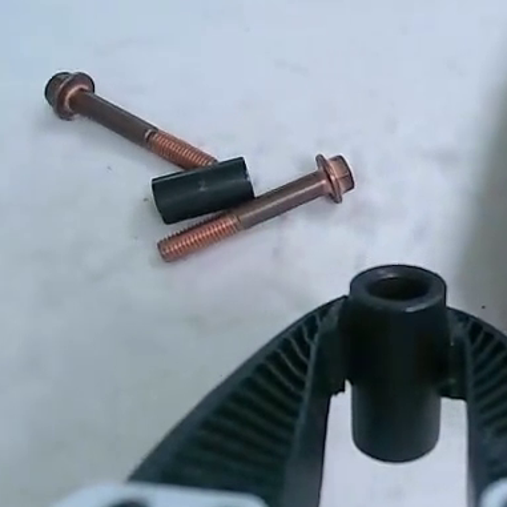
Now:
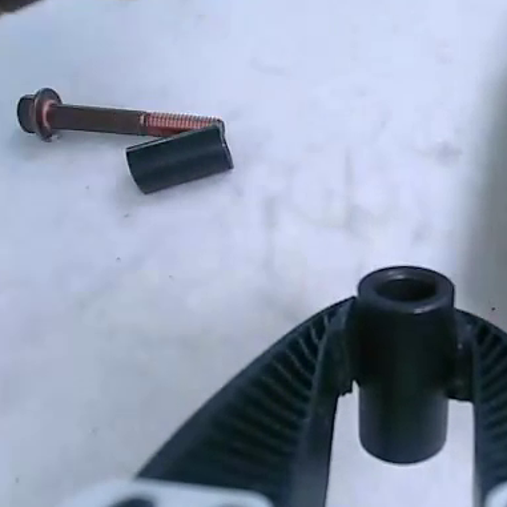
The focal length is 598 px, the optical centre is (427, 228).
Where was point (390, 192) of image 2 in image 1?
[393, 191]
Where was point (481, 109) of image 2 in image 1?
[482, 117]
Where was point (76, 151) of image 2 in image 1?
[95, 130]
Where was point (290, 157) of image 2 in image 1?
[300, 151]
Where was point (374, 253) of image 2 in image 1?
[376, 248]
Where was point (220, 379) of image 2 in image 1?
[228, 357]
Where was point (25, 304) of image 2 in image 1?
[45, 275]
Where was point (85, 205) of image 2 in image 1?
[103, 184]
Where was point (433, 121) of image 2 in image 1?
[436, 126]
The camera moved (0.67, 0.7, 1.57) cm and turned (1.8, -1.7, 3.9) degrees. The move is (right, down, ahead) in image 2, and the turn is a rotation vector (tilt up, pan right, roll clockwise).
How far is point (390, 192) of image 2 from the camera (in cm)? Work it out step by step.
In image 1: (393, 191)
Lens distortion: small
Corrected for the turn = (393, 191) rotated by (-1.8, 1.7, -3.9) degrees = (409, 212)
Parallax in y = 212 - 192 = 20 px
Pixels from centre = 212 - 228 = -16 px
Depth = (focal length * move down - pixels from centre * move ahead) / parallax = (598 * 0.7 - (-16) * 1.57) / 20 = (418.6 - (-25.12)) / 20 = 443.72 / 20 = 22.2 cm
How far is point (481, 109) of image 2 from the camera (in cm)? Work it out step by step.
In image 1: (482, 117)
Lens distortion: small
Corrected for the turn = (482, 117) rotated by (-1.8, 1.7, -3.9) degrees = (493, 132)
Parallax in y = 132 - 109 = 23 px
Pixels from centre = 132 - 228 = -96 px
Depth = (focal length * move down - pixels from centre * move ahead) / parallax = (598 * 0.7 - (-96) * 1.57) / 23 = (418.6 - (-150.72)) / 23 = 569.32 / 23 = 24.8 cm
